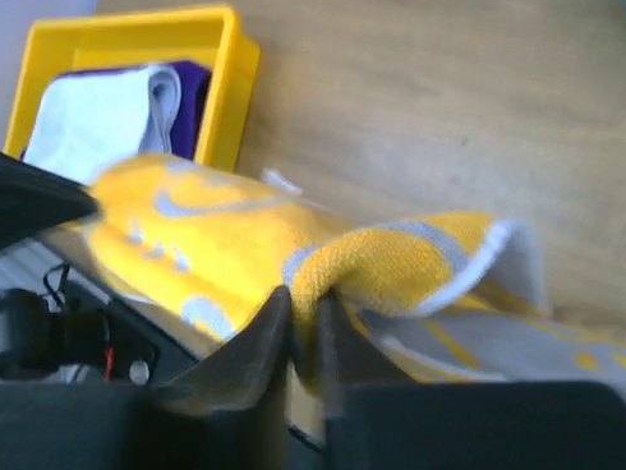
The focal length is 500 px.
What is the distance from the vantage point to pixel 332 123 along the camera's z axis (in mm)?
464

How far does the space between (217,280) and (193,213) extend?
4.1 cm

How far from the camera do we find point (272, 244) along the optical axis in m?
0.16

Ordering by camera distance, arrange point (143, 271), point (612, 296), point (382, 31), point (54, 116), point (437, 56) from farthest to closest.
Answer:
point (54, 116) → point (382, 31) → point (437, 56) → point (612, 296) → point (143, 271)

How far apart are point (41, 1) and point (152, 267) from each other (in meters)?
0.66

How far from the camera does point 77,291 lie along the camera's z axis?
25.14 inches

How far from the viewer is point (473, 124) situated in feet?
1.29

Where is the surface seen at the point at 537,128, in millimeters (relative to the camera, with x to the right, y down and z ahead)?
(167, -79, 366)

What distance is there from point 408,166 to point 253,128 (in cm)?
17.8

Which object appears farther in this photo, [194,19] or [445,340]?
[194,19]

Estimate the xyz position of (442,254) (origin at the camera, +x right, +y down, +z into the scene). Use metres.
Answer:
(0.038, 0.006, 0.146)

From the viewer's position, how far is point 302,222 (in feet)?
0.55

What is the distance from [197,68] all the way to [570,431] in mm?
504

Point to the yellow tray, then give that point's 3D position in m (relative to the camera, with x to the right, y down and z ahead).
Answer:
(143,27), at (-0.184, -0.226, 0.545)

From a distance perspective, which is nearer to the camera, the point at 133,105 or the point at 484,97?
the point at 484,97

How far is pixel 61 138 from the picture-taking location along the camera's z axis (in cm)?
57.8

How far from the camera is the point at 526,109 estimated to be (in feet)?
1.22

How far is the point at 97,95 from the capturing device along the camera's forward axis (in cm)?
53.5
